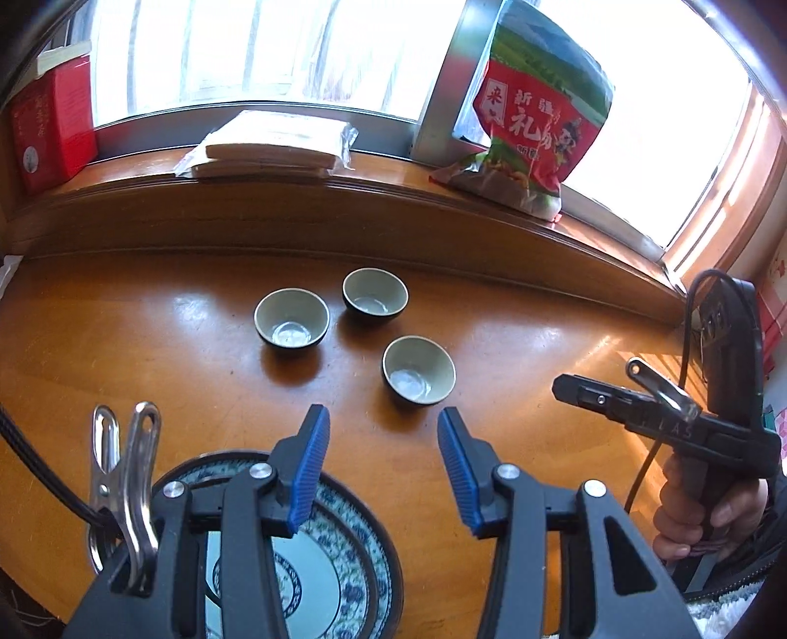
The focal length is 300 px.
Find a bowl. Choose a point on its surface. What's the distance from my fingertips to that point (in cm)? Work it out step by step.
Where the fingertips would meet: at (381, 412), depth ≈ 13.1 cm
Bowl: at (419, 371), depth ≈ 25.7 cm
Forward = object depth - fingertip depth = 25.7 - 13.1 = 12.6 cm
Right of the fingertips ≈ 3.2 cm
Down from the fingertips ≈ -0.2 cm
Distance = sqrt(forward^2 + right^2 + down^2) = sqrt(12.6^2 + 3.2^2 + (-0.2)^2) = 13.0 cm
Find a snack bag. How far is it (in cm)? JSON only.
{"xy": [542, 102], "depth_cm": 22.8}
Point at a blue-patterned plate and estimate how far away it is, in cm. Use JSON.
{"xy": [340, 573], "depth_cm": 14.4}
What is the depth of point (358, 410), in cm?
23.5
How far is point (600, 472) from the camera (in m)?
0.243
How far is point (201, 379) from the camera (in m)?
0.213
